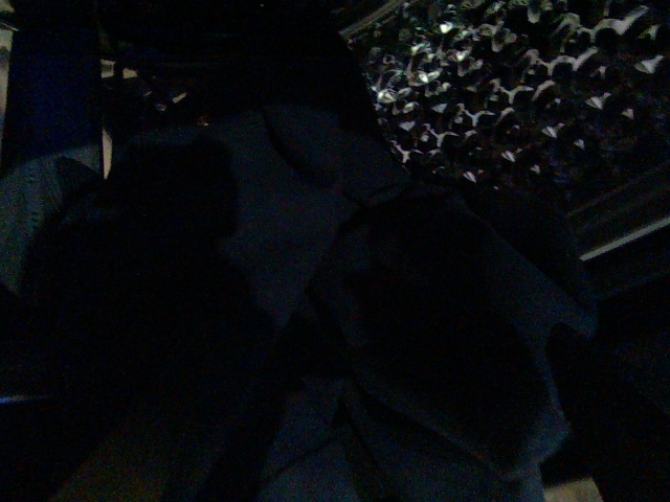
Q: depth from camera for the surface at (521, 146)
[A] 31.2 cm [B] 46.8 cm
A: A
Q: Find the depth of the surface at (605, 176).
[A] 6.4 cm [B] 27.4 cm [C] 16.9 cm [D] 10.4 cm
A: B
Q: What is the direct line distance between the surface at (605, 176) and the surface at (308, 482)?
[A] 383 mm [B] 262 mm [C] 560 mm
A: B
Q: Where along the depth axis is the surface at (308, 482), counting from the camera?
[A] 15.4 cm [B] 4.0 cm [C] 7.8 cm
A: A
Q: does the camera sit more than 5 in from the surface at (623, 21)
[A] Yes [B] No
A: A
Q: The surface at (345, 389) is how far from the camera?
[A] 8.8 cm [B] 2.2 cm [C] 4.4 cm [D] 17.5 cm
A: D
